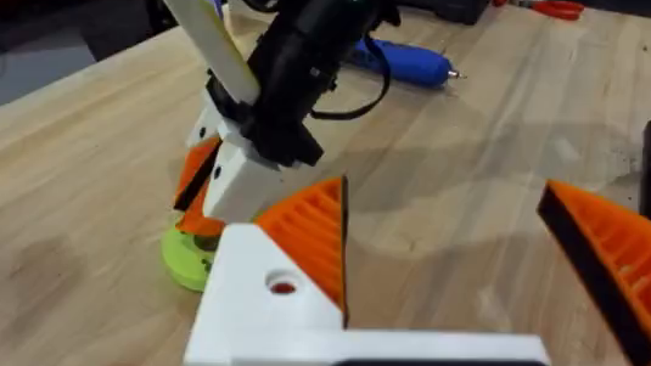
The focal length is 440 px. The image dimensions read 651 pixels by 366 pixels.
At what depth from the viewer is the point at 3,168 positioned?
1.546 ft

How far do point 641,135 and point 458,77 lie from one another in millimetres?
232

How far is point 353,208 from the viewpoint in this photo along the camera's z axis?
421 millimetres

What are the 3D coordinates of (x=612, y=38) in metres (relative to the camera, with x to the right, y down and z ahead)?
(0.478, -0.241, 0.720)

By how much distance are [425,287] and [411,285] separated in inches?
0.42

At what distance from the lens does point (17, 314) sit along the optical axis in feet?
1.11

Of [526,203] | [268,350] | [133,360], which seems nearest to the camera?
[268,350]

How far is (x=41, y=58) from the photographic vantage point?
144.1cm

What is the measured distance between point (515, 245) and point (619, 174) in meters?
0.17

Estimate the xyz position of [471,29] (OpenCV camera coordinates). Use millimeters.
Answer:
(249, -261, 745)

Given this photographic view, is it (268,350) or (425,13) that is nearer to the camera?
(268,350)

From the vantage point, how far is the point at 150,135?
0.51 metres

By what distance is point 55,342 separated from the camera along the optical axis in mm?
322

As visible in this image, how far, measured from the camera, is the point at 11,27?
1.63m

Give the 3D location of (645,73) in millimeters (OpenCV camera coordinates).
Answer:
(464, -159, 627)

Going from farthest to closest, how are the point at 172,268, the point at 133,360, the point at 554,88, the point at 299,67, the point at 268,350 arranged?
the point at 554,88
the point at 172,268
the point at 133,360
the point at 299,67
the point at 268,350

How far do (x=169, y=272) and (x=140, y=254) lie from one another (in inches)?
1.40

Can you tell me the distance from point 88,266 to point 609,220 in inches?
14.71

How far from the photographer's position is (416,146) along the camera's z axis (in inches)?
19.45

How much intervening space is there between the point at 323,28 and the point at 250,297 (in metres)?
0.21

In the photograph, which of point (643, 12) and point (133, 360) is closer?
point (133, 360)

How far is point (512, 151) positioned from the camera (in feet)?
1.60

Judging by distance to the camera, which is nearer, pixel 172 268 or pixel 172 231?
pixel 172 268
